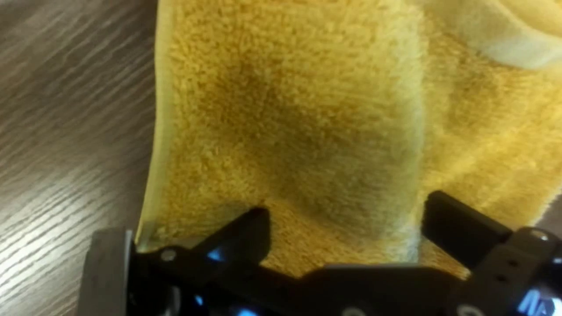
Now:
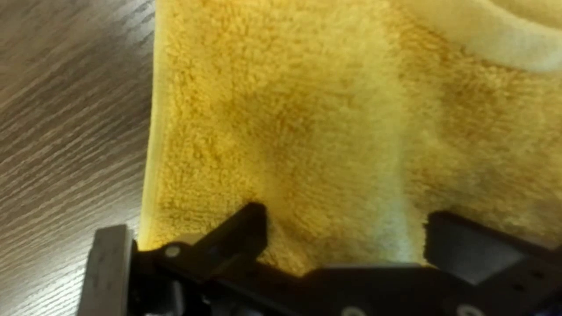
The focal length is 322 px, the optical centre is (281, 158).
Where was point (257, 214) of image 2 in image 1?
moved
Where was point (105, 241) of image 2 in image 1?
on the gripper
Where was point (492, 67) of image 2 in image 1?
moved
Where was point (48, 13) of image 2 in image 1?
out of view
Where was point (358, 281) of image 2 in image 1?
on the gripper
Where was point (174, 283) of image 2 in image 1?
on the gripper
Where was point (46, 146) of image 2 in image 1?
out of view
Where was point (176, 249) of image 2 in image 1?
on the gripper
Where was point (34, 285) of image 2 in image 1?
out of view
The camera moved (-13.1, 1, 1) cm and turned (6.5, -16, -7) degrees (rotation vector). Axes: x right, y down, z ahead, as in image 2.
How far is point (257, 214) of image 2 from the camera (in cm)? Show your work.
In image 1: it moved, so can't triangulate
Depth ≈ 13.2 cm
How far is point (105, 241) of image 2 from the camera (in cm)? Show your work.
In image 1: it moves with the camera, so can't triangulate
Depth ≈ 10.2 cm
